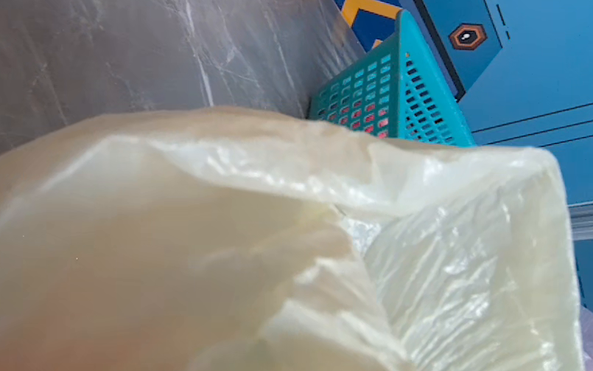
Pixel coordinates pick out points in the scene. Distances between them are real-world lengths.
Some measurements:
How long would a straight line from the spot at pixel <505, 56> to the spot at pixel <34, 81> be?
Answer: Measured in 3D, the distance from the spot at pixel <505, 56> to the spot at pixel <34, 81> is 23.9 inches.
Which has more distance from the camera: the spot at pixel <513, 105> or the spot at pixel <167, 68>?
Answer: Between the spot at pixel <167, 68> and the spot at pixel <513, 105>, the object deeper in the scene is the spot at pixel <513, 105>.
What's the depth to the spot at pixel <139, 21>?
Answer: In camera coordinates, the spot at pixel <139, 21> has a depth of 11.5 inches.
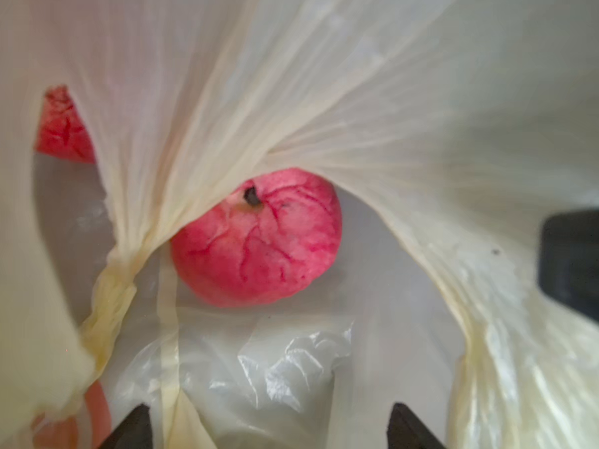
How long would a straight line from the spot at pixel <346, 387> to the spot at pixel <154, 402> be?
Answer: Measured in 3D, the distance from the spot at pixel <346, 387> to the spot at pixel <154, 402> is 3.7 inches.
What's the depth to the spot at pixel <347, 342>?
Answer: In camera coordinates, the spot at pixel <347, 342> has a depth of 6.7 inches.
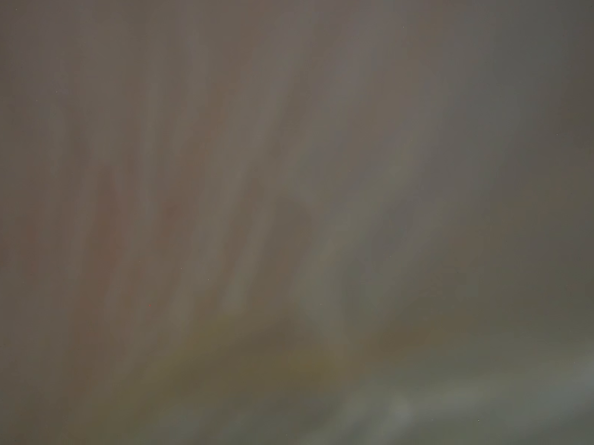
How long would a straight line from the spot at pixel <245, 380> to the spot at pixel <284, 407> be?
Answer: Measured in 3D, the distance from the spot at pixel <245, 380> to the spot at pixel <284, 407> is 1.0 inches.
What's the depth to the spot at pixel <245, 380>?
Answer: In camera coordinates, the spot at pixel <245, 380> has a depth of 5.8 inches.
